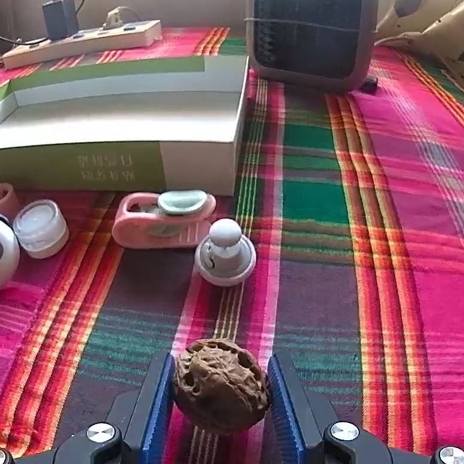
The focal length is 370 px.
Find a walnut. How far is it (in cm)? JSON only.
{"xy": [221, 393], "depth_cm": 9.9}
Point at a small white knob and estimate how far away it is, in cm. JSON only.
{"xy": [225, 232], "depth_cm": 14.1}
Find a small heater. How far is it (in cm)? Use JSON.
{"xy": [314, 4], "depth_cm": 24.1}
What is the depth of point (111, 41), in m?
0.426
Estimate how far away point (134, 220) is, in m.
0.163
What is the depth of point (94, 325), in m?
0.150
